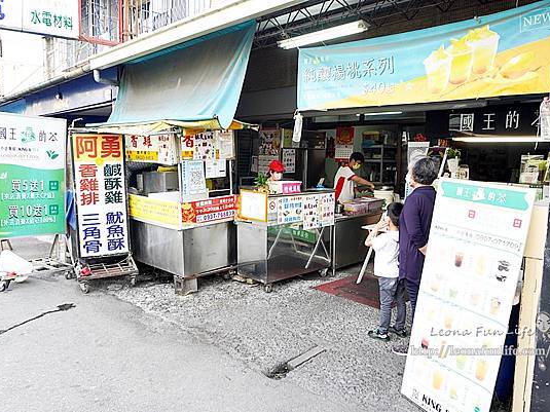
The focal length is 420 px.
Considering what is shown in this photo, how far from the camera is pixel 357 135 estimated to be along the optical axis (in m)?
9.99

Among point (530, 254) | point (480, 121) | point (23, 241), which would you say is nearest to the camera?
point (530, 254)

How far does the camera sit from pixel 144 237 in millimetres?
6943

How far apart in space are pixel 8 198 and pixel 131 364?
149 inches

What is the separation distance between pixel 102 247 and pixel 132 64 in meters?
3.80

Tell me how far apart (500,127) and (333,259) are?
3.19 m

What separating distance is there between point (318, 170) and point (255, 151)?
1582 millimetres

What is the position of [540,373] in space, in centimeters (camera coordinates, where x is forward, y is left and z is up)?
(286, -179, -113)

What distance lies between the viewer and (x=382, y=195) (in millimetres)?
8347

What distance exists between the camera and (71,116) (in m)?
12.1

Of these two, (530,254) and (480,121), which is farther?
(480,121)

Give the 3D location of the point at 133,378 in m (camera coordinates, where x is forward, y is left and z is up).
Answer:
(3.95, 1.33, -1.62)

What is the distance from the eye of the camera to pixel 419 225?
164 inches

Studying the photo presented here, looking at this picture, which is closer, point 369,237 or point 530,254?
point 530,254

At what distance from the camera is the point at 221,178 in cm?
695

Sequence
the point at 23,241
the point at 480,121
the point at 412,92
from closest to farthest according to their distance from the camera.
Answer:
the point at 412,92 → the point at 480,121 → the point at 23,241

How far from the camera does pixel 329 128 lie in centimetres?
984

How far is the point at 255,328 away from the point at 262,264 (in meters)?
1.40

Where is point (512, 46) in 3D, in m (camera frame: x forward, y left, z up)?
(4.15, -2.32, 1.56)

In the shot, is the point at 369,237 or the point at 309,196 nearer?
the point at 369,237

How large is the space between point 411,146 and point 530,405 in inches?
201

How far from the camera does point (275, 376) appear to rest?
159 inches

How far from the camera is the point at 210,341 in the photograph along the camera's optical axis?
472cm
